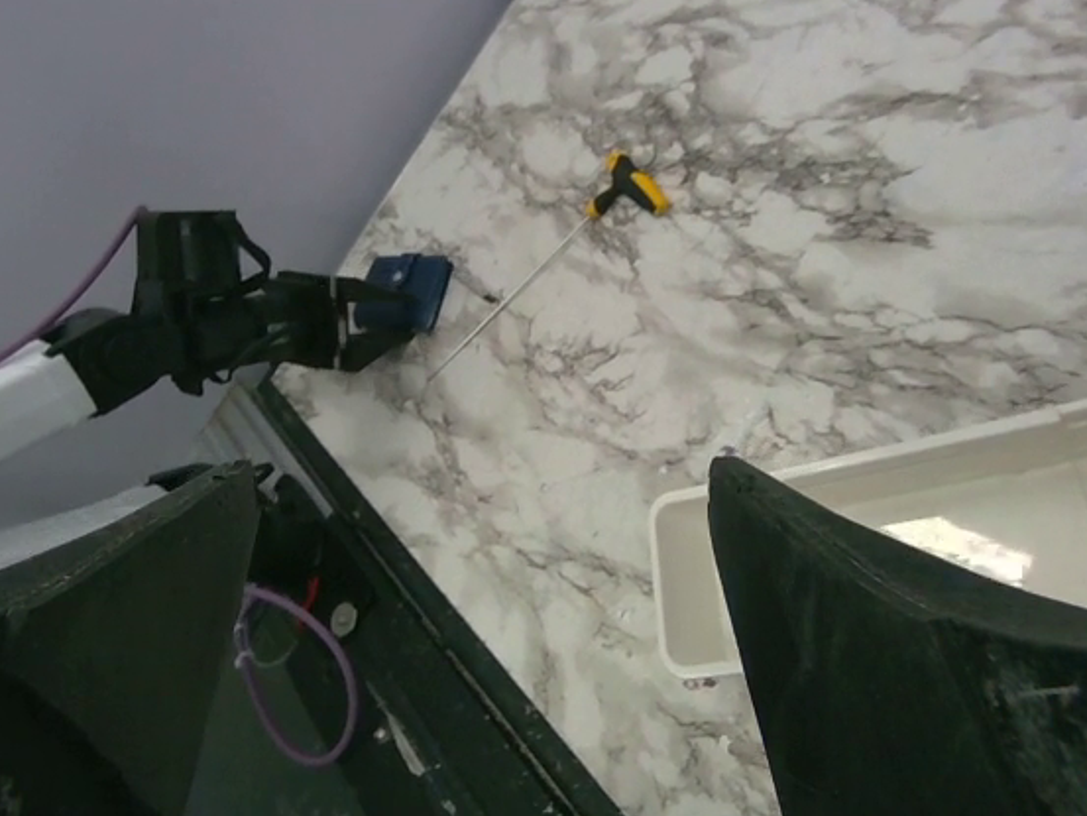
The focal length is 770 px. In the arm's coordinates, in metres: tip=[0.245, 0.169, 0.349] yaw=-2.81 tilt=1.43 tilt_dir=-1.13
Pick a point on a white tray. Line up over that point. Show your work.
White tray: at (1021, 498)
Where the gripper would land: (904, 675)
Offset right in the image ≈ 0.074 m
Offset up in the image ≈ 0.075 m
Image right, in the arm's axes = (cos(yaw), sin(yaw)) = (cos(-2.81), sin(-2.81)) = (-0.946, -0.326)
Image up, in the arm's axes = (-sin(yaw), cos(yaw)) = (0.326, -0.946)
Move = offset right × image right + offset up × image up = 0.074 × (-0.946, -0.326) + 0.075 × (0.326, -0.946) = (-0.046, -0.095) m
Target = tip + move = (0.245, 0.169) + (-0.046, -0.095) = (0.199, 0.074) m
Distance to move = √((-0.046)² + (-0.095)²) = 0.106 m
Lined up before the move (within 0.02 m)? 0.106 ≥ 0.02, so no
